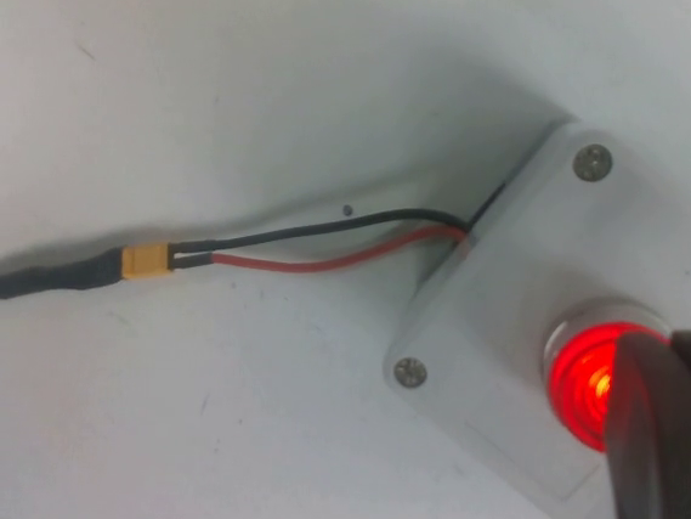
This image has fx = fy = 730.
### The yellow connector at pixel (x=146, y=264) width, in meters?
0.015

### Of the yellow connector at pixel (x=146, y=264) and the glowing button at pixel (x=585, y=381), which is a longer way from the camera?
yellow connector

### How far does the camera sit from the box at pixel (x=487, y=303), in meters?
0.157

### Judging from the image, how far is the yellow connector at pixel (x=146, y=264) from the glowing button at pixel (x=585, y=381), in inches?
6.0

